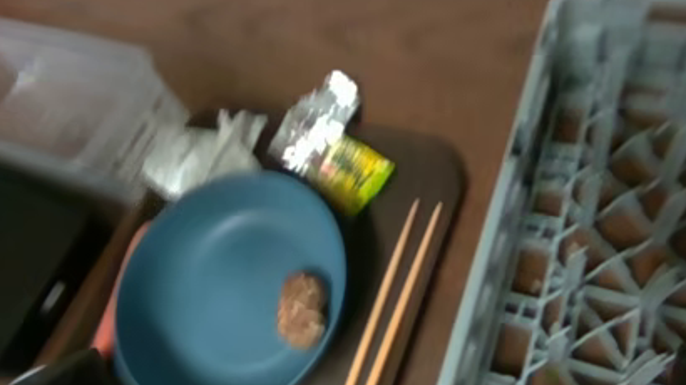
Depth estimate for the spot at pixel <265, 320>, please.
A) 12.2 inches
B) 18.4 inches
B)
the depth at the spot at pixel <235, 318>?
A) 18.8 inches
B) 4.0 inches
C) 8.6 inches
A)
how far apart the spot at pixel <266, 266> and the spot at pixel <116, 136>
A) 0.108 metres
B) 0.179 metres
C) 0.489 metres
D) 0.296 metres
B)
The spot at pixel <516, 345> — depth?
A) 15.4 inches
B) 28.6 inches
A)
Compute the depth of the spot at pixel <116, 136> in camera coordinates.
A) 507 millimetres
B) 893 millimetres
A)
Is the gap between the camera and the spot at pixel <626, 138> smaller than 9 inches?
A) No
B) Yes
A)
